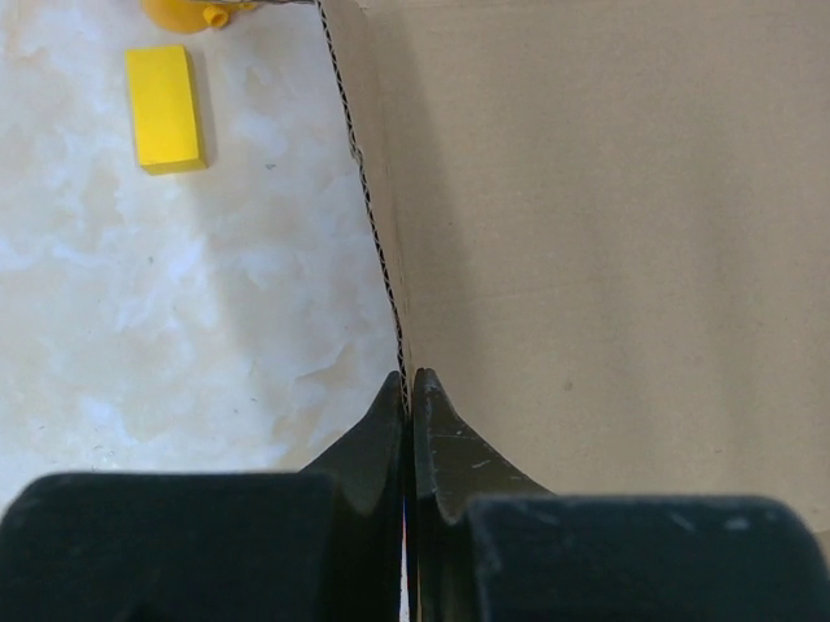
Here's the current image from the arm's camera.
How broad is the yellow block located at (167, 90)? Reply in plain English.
The real width of the yellow block located at (167, 90) is roughly 2.5 cm.

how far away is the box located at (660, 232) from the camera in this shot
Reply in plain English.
The box located at (660, 232) sits 20.5 cm from the camera.

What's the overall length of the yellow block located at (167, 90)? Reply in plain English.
A ruler laid along the yellow block located at (167, 90) would read about 5.2 cm.

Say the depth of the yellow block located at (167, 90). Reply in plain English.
Seen from the camera, the yellow block located at (167, 90) lies at a depth of 22.9 cm.

